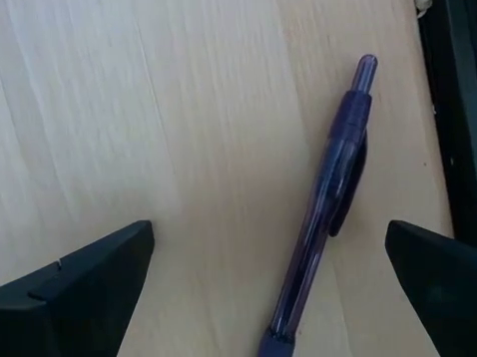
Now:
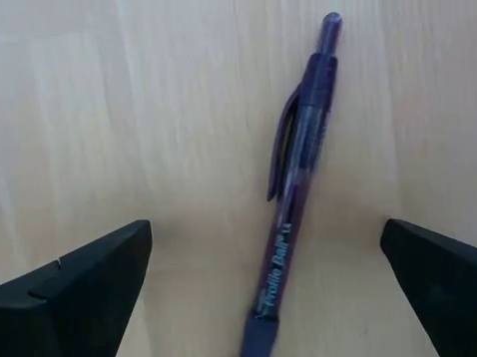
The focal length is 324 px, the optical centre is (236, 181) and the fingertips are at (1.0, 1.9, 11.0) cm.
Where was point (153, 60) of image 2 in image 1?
[60, 85]
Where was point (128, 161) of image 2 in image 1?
[43, 190]
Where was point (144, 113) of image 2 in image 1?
[56, 140]
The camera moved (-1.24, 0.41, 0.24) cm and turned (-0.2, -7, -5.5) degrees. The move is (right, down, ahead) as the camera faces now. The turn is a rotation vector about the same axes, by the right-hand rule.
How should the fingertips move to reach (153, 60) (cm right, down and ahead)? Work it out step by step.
In image 1: (60, 85)
Lens distortion: small
Corrected for the turn = (60, 85) rotated by (0.2, 7, 5.5) degrees = (117, 75)
Parallax in x = 117 - 153 = -36 px
Pixels from centre = 117 - 236 = -119 px
Depth = (focal length * move right - pixels from centre * move ahead) / parallax = (324 * (-1.24) - (-119) * 0.24) / (-36) = (-401.76 - (-28.56)) / (-36) = -373.2 / (-36) = 10.4 cm
Right of the camera = (x - centre x) * depth / focal length = (153 - 236) * 10.4 / 324 = -2.7 cm
Down from the camera = (y - centre y) * depth / focal length = (60 - 181) * 10.4 / 324 = -3.9 cm
From the fingertips = (right, down, depth) - fingertips = (-2.7, -3.9, 10.4) - (1.0, 1.9, 11.0) = (-3.7, -5.8, -0.6) cm
Would closing now pinch that exact spot? no
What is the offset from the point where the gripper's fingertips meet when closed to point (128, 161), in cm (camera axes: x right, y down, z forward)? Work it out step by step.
In image 1: (43, 190)
Lens distortion: small
Corrected for the turn = (43, 190) rotated by (0.2, 7, 5.5) degrees = (93, 173)
Parallax in x = 93 - 128 = -35 px
Pixels from centre = 93 - 236 = -143 px
Depth = (focal length * move right - pixels from centre * move ahead) / parallax = (324 * (-1.24) - (-143) * 0.24) / (-35) = (-401.76 - (-34.32)) / (-35) = -367.44 / (-35) = 10.5 cm
Right of the camera = (x - centre x) * depth / focal length = (128 - 236) * 10.5 / 324 = -3.5 cm
Down from the camera = (y - centre y) * depth / focal length = (161 - 181) * 10.5 / 324 = -0.6 cm
From the fingertips = (right, down, depth) - fingertips = (-3.5, -0.6, 10.5) - (1.0, 1.9, 11.0) = (-4.5, -2.5, -0.5) cm
Would closing now pinch that exact spot? no
